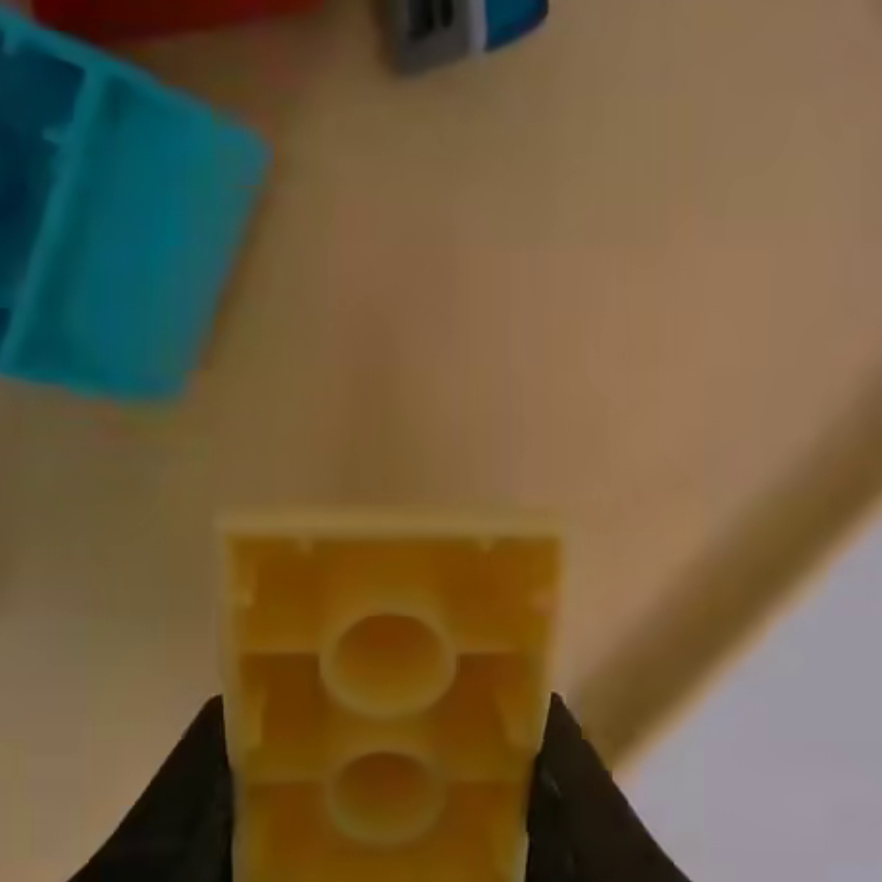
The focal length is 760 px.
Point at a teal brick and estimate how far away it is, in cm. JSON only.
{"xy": [135, 233], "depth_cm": 8.0}
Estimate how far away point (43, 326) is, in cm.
8.2
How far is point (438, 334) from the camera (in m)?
0.11
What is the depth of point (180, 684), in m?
0.12
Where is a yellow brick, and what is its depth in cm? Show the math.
Position in the image: (382, 723)
Edge pixels: (225, 723), (541, 727)
Apparent size = √((541 − 225)² + (727 − 723)²) = 316 px
Actual size ≈ 3.0 cm
Distance = focal length × actual size / apparent size = 760 × 3.0 / 316 = 7.2 cm
